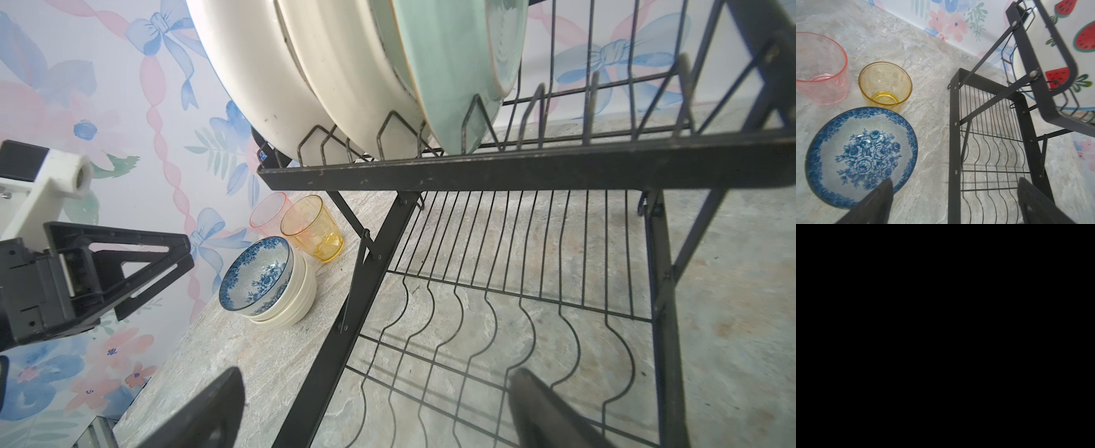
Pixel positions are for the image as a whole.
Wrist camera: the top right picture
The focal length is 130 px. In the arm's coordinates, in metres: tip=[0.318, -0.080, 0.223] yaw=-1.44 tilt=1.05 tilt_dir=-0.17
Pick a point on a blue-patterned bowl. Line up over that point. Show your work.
Blue-patterned bowl: at (861, 155)
Going straight down, the gripper lands at: (904, 188)
Offset right in the image ≈ -0.078 m
Offset up in the image ≈ 0.039 m
Image right, in the arm's axes = (cos(yaw), sin(yaw)) = (cos(-1.44), sin(-1.44)) = (0.130, -0.991)
Image up, in the arm's axes = (-sin(yaw), cos(yaw)) = (0.991, 0.130)
Move = offset right * image right + offset up * image up = -0.078 * (0.130, -0.991) + 0.039 * (0.991, 0.130) = (0.029, 0.082) m
New position = tip + move = (0.318, -0.080) + (0.029, 0.082) = (0.347, 0.002) m
Distance to move = sqrt(0.029^2 + 0.082^2) = 0.087 m
Lined up before the move (within 0.02 m)? 0.087 >= 0.02, so no
